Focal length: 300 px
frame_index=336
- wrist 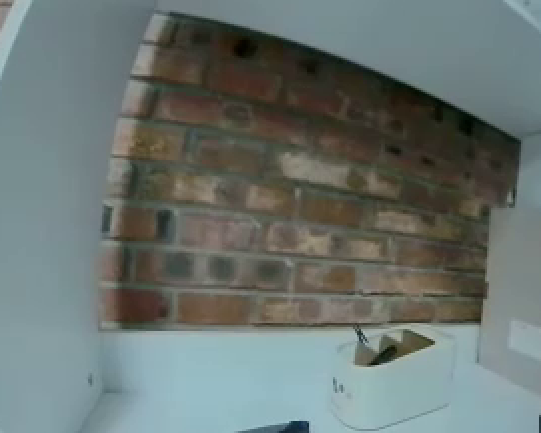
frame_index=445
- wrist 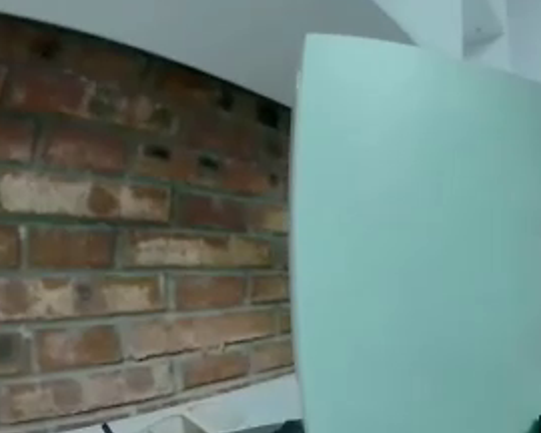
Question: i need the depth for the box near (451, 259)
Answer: 6.7 centimeters

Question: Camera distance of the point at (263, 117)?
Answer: 55.6 centimeters

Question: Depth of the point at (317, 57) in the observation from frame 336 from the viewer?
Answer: 52.9 centimeters

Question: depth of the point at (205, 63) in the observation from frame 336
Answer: 51.0 centimeters

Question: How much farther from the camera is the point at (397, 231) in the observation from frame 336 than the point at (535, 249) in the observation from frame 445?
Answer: 47.4 centimeters

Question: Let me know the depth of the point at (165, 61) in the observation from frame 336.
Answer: 50.4 centimeters

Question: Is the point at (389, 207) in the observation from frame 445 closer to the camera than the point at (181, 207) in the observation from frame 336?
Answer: Yep

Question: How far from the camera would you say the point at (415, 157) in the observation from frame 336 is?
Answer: 54.6 centimeters

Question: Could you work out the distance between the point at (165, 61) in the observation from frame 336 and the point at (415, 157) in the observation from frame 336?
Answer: 46.0 centimeters

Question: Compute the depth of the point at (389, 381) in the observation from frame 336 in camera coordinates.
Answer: 29.9 centimeters

